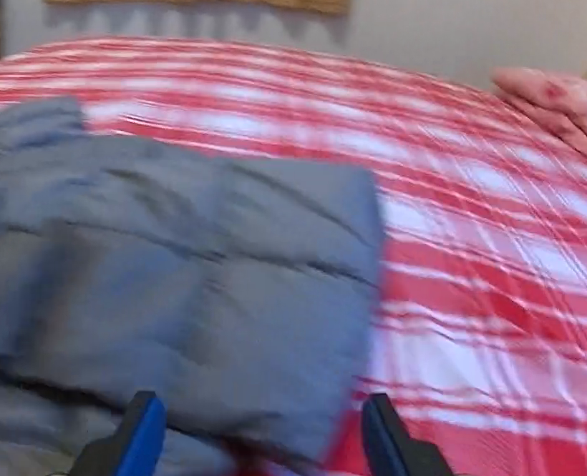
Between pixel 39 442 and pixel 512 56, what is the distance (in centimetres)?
234.1

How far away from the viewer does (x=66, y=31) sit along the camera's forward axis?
1.88 metres

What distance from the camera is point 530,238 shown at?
381 millimetres

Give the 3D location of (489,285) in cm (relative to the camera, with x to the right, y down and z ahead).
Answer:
(14.4, 3.1, 29.7)

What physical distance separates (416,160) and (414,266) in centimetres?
23.2

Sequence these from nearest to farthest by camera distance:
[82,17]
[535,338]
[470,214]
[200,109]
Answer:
[535,338] < [470,214] < [200,109] < [82,17]

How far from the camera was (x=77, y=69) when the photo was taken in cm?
72.4

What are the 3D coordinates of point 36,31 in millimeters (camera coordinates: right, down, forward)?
(-1325, -1157, 1858)

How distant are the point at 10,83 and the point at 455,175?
2.428ft

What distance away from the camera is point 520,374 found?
22.3 cm

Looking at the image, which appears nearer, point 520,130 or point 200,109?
point 200,109

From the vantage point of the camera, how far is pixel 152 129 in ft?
1.51

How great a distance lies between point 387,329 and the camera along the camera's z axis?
0.24m

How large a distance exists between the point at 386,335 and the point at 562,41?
90.89 inches

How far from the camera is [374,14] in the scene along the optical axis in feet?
6.07

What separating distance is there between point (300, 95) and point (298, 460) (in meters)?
0.62

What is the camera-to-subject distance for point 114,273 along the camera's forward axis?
155mm

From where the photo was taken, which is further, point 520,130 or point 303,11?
point 303,11

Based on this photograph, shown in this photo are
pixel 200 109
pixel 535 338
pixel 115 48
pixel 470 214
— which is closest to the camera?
pixel 535 338

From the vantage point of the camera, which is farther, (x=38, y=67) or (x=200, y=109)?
(x=38, y=67)

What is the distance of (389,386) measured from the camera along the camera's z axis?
0.20 m

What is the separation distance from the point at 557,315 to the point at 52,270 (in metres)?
0.32

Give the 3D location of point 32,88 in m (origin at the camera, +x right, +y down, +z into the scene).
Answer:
(-0.423, -0.264, 0.604)
